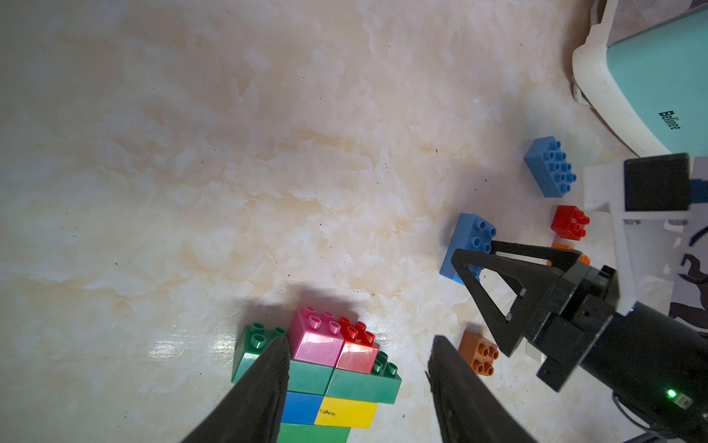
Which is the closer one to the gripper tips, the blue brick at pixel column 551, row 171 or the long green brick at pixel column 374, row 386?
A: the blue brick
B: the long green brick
B: the long green brick
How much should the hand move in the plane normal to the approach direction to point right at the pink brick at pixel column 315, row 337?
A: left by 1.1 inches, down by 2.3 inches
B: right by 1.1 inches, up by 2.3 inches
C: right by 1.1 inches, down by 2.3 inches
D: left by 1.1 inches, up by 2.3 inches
A: left by 1.1 inches, down by 2.3 inches
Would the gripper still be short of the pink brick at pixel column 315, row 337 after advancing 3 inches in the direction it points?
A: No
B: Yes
A: No
